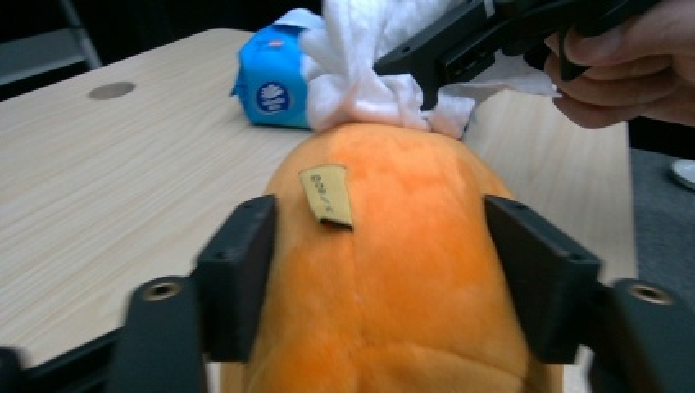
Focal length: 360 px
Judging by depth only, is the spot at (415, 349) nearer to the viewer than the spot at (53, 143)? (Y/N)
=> Y
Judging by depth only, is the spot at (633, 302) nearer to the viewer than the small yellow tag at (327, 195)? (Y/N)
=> Y
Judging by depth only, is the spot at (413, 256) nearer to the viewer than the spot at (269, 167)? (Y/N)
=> Y
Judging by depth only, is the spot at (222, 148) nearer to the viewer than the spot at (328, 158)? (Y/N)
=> N
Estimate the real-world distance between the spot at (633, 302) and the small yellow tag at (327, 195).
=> 0.06 m
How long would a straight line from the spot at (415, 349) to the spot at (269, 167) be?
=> 0.24 m
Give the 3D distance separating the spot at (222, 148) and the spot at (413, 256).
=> 0.27 m
